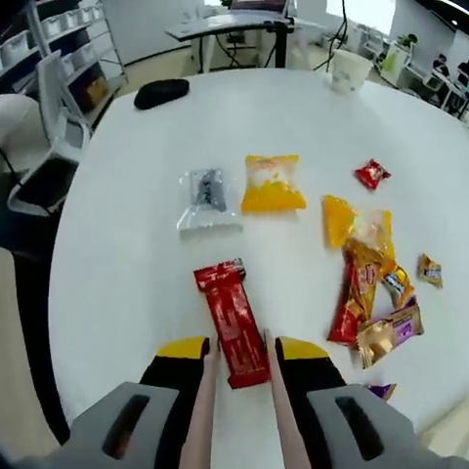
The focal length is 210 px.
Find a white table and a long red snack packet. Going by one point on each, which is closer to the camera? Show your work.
White table: pixel (132, 283), depth ≈ 15.9 cm
Long red snack packet: pixel (232, 322), depth ≈ 13.4 cm
Compare the depths: 13.4 < 15.9
Answer: long red snack packet
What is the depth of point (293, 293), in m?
0.153
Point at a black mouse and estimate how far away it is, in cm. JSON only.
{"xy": [161, 93], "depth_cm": 25.4}
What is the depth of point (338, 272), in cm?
15.7
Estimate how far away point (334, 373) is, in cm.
6.2
